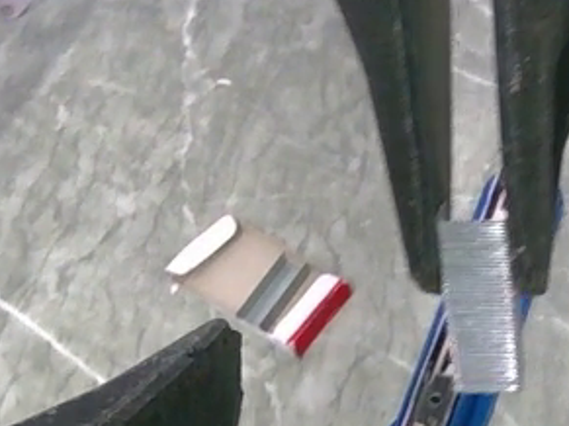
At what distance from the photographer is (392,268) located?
0.37 metres

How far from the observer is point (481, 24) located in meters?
0.45

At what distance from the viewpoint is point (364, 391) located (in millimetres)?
334

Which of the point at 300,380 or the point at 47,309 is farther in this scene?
the point at 47,309

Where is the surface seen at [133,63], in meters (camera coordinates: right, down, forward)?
(-0.078, -0.081, 0.487)

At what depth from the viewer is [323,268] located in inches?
14.78

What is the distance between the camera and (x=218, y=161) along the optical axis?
428 millimetres

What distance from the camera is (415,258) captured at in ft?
0.47

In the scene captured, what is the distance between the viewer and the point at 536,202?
131 mm

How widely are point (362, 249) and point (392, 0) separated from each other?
0.26 m

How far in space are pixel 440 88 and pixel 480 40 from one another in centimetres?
32.0

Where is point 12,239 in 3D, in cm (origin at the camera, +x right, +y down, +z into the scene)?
(-12.2, 1.3, 42.3)

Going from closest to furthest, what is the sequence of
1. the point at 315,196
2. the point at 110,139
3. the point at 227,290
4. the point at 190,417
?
the point at 190,417, the point at 227,290, the point at 315,196, the point at 110,139

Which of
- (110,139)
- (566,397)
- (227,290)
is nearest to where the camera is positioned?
(566,397)

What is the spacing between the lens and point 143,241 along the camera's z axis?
407 mm

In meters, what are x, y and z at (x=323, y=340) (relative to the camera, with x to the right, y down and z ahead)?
(0.017, 0.053, 0.352)

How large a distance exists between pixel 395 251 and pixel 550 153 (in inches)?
9.67

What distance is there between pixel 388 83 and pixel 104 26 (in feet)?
1.33

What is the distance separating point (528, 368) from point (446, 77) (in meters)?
0.20

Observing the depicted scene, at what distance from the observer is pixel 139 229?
412 mm

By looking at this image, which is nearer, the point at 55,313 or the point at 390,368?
the point at 390,368
